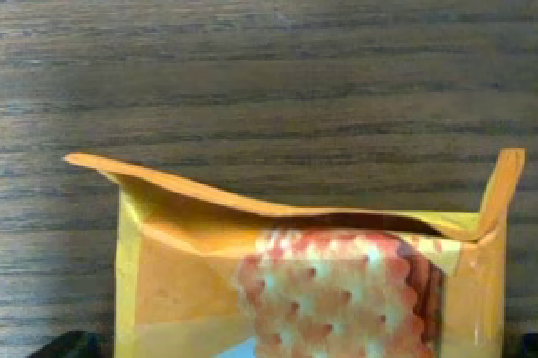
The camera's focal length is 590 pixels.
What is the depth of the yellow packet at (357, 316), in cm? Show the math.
True size ≈ 5.1 cm
Endpoints: (115, 318), (502, 315)
Apparent size = √((502 − 115)² + (318 − 315)²) = 387 px
Depth = focal length × true size / apparent size = 590 × 5.1 / 387 = 7.8 cm
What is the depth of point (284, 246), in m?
0.074
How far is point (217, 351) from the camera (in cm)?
7.4
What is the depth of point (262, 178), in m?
0.098
